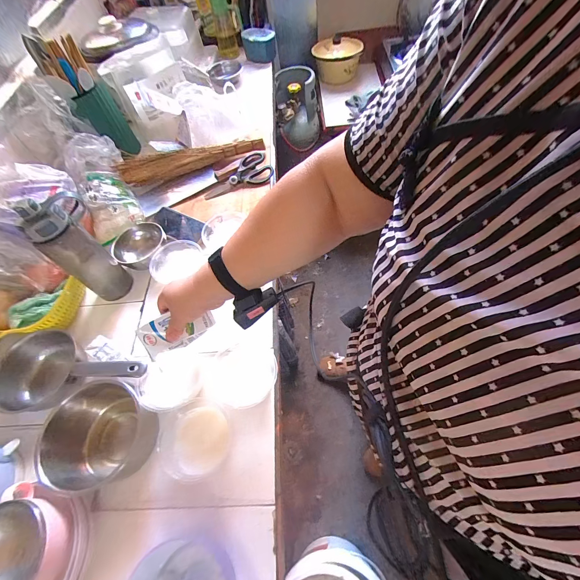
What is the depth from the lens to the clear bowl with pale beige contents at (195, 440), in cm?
47.8
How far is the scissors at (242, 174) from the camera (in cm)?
82.2
